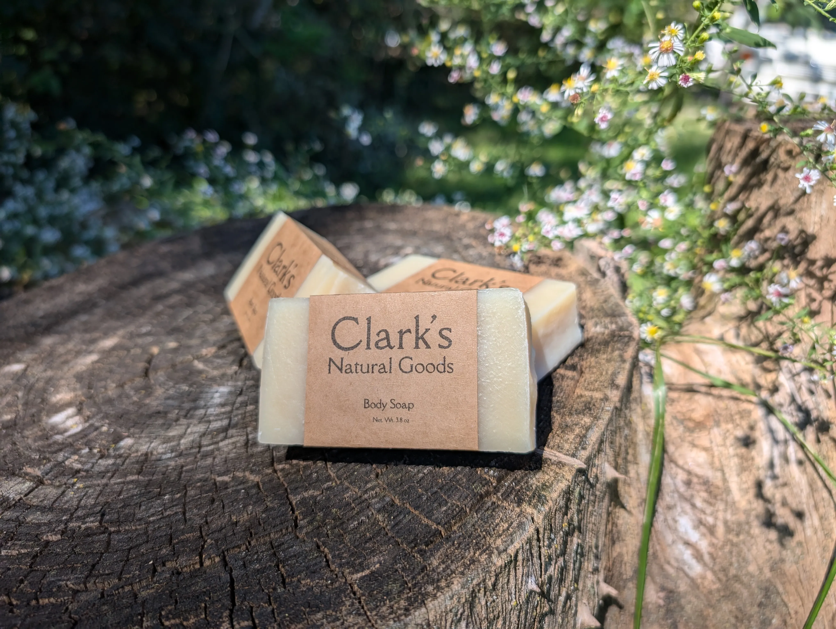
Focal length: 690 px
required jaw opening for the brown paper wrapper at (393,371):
6 centimetres
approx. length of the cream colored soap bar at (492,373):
9 centimetres
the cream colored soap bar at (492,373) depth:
23 centimetres
